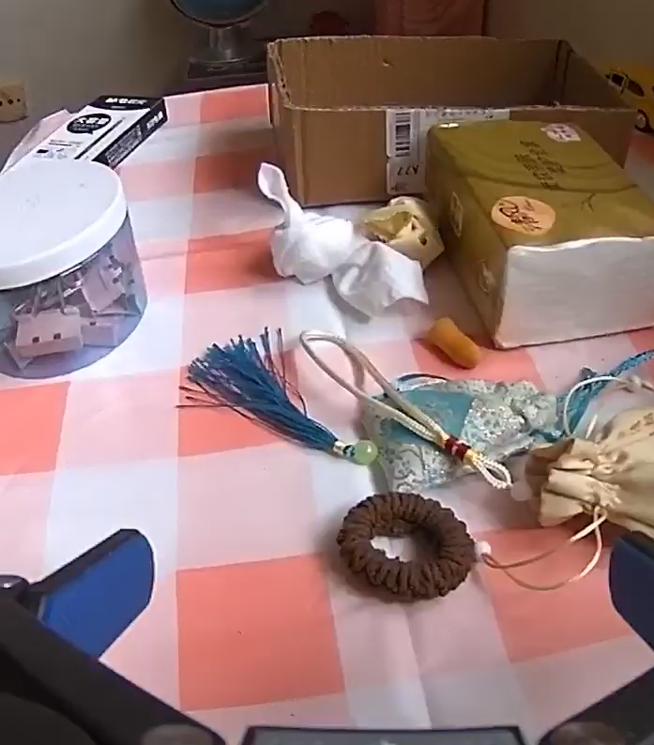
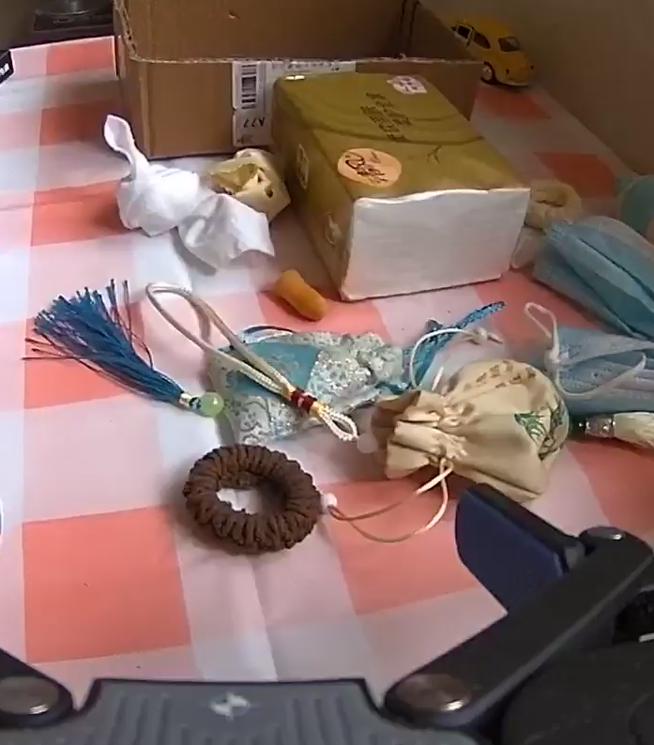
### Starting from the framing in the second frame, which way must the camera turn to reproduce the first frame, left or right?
left

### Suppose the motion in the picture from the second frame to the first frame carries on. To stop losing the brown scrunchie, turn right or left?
right

